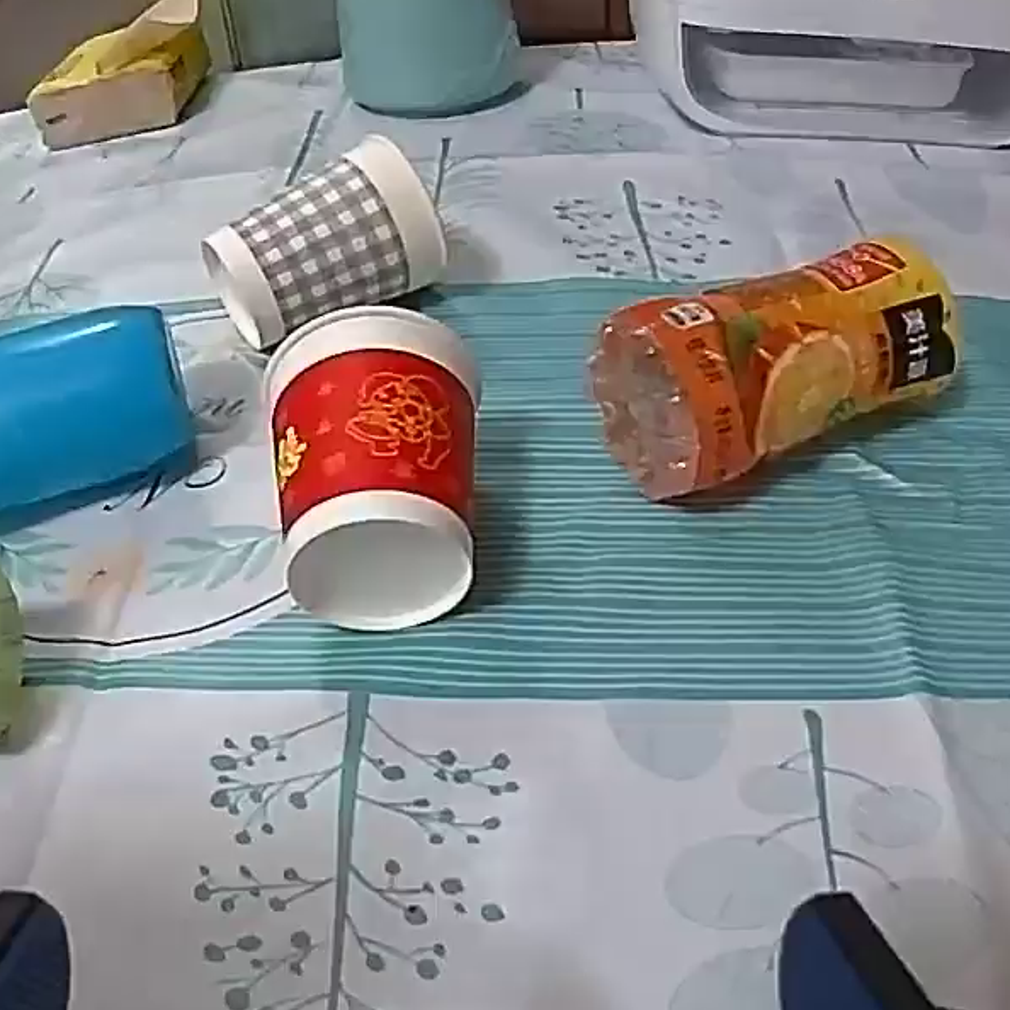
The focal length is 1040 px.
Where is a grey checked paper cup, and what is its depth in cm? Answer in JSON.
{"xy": [329, 242], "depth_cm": 38.9}
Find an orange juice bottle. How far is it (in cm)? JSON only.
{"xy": [779, 369], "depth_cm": 30.1}
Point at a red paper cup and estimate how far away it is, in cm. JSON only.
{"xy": [374, 480], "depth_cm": 27.7}
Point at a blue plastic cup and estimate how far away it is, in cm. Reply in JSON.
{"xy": [34, 432], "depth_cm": 33.5}
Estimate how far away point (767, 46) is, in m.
0.493
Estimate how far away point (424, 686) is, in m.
0.296
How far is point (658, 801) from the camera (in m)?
0.263
